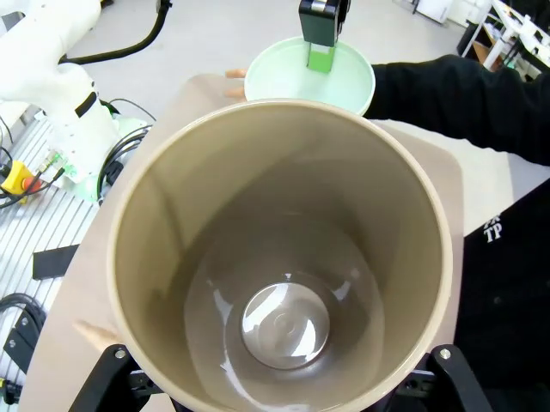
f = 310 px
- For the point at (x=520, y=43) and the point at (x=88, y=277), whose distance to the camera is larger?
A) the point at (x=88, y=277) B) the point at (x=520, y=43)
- B) the point at (x=520, y=43)
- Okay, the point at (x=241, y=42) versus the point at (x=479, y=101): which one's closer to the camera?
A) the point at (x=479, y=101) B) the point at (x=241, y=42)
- A) the point at (x=479, y=101)
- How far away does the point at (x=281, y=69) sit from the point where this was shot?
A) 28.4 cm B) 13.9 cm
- A) 28.4 cm
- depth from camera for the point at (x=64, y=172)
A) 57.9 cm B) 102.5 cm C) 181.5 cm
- A) 57.9 cm
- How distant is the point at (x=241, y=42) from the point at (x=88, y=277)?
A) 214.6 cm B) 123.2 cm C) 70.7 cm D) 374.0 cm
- A) 214.6 cm
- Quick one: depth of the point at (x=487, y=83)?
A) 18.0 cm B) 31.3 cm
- B) 31.3 cm
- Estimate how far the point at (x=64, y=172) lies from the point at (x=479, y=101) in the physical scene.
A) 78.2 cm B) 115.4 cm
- A) 78.2 cm
